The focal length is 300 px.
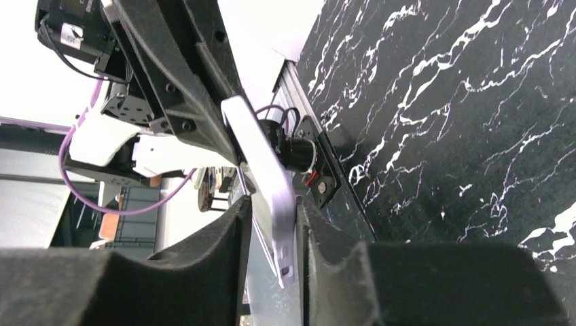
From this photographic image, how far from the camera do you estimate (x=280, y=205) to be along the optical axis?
0.121 metres

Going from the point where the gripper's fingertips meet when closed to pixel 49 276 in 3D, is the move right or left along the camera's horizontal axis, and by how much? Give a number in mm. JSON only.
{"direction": "left", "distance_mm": 19}

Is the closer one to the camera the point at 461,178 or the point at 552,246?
the point at 552,246

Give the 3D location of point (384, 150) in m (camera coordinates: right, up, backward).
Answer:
(0.129, 0.021, -0.396)

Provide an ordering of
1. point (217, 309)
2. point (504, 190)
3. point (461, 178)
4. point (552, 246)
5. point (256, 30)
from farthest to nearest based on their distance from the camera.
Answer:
point (256, 30) → point (461, 178) → point (504, 190) → point (552, 246) → point (217, 309)

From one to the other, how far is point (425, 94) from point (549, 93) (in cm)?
12.4

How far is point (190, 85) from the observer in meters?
0.177

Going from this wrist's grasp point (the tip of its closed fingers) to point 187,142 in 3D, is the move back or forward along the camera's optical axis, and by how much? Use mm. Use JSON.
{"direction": "forward", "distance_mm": 68}

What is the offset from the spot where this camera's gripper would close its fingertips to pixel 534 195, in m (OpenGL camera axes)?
(0.204, -0.006, -0.084)

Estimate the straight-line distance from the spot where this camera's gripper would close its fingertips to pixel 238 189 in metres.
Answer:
0.891

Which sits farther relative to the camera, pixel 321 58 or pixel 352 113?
pixel 321 58

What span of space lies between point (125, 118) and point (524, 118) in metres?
0.398

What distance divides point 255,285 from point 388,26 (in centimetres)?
64.8

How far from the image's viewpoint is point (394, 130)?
0.382 m

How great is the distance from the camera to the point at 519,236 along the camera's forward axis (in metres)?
0.238

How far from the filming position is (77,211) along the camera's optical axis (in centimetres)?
289.6

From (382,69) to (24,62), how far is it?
0.693 m

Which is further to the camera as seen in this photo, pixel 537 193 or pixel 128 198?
pixel 128 198

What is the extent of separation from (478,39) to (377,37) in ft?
0.561

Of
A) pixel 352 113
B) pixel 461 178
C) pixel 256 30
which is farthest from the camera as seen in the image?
pixel 256 30

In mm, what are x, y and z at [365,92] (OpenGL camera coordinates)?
(117, 113, -450)

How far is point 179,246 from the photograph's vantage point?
0.270ft

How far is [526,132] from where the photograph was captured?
24.4 centimetres

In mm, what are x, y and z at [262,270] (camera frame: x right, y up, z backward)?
(-64, -258, -725)

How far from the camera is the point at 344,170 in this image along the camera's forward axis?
1.548ft

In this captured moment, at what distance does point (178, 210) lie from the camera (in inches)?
103.09

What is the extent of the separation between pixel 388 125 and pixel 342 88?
0.479ft
